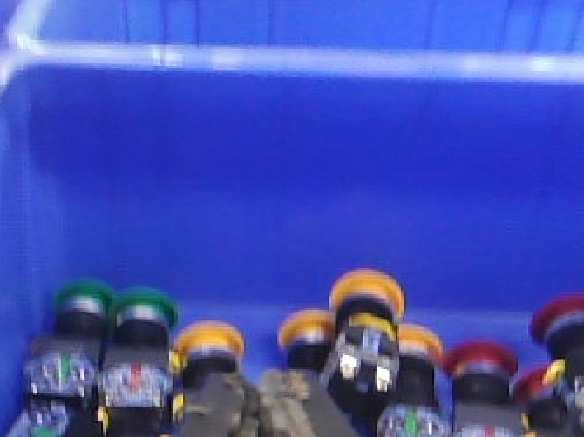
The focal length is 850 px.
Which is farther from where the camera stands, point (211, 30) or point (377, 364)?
point (211, 30)

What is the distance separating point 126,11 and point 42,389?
0.382m

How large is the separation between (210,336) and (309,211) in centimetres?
8.8

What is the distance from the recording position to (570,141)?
452mm

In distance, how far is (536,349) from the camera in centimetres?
49.6

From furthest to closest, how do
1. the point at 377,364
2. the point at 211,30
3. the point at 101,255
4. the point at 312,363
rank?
the point at 211,30 → the point at 101,255 → the point at 312,363 → the point at 377,364

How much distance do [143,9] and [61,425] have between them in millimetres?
410

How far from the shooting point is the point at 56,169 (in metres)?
0.442

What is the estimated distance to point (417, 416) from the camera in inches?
16.45

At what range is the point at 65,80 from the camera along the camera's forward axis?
41.7 centimetres

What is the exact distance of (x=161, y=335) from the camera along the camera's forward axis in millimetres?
447

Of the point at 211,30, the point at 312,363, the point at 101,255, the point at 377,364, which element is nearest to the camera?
the point at 377,364

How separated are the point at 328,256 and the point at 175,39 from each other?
12.16 inches

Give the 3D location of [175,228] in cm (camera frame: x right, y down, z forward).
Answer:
(-6.5, 0.6, 47.2)

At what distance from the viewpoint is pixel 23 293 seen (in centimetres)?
42.7

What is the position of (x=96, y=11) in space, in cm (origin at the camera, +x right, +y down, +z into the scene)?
(-13.6, -14.5, 59.6)

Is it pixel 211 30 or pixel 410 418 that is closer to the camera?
pixel 410 418

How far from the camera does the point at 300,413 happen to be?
105 millimetres

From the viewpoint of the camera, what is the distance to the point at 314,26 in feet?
2.356

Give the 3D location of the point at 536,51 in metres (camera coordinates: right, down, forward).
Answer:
(0.206, -0.142, 0.741)

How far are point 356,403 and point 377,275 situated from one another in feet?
0.246

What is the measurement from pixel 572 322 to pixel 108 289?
0.242 metres
